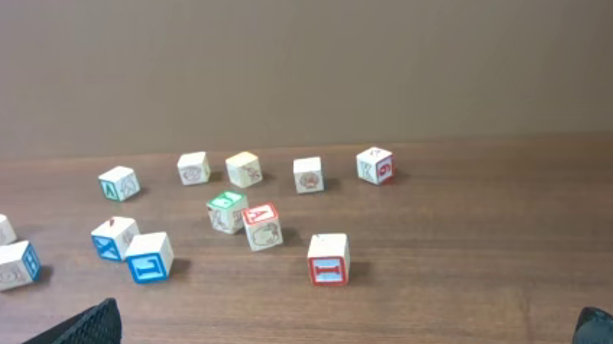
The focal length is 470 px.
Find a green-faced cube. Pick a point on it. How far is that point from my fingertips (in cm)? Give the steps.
Where the fingertips would meet: pixel (345, 329), depth ≈ 9.5 cm
Green-faced cube: pixel (227, 204), depth ≈ 46.2 cm
Ahead = object depth − fingertip depth = 46.2 − 9.5 = 36.7 cm
Right of the fingertips ≈ -11.7 cm
Down from the fingertips ≈ 1.1 cm
Distance = √(ahead² + right² + down²) = √(36.7² + (-11.7)² + 1.1²) = 38.5 cm
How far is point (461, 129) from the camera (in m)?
0.61
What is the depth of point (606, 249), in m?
0.39
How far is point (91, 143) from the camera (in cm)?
69.1
